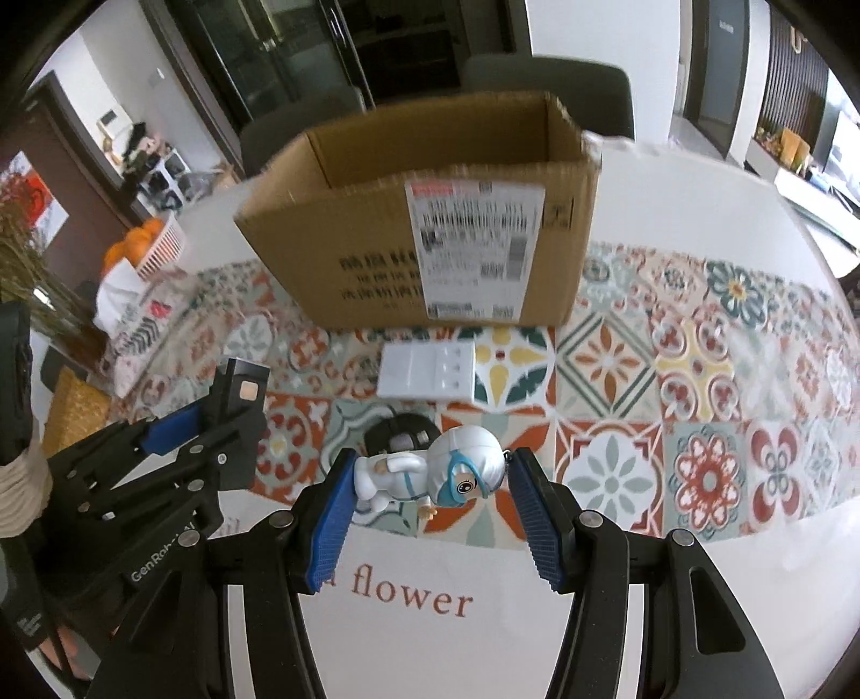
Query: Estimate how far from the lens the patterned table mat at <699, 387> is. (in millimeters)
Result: The patterned table mat at <699, 387> sits about 217 millimeters away.
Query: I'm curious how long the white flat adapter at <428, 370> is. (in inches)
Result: I make the white flat adapter at <428, 370> about 3.0 inches.
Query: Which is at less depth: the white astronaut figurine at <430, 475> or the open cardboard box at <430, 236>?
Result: That's the white astronaut figurine.
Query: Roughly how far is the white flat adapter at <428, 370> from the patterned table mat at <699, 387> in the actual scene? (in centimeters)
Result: That's roughly 23.6 centimeters.
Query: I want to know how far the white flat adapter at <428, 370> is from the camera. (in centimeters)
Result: It's roughly 25.7 centimeters from the lens.
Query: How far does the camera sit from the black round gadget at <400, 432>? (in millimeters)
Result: Around 228 millimeters.
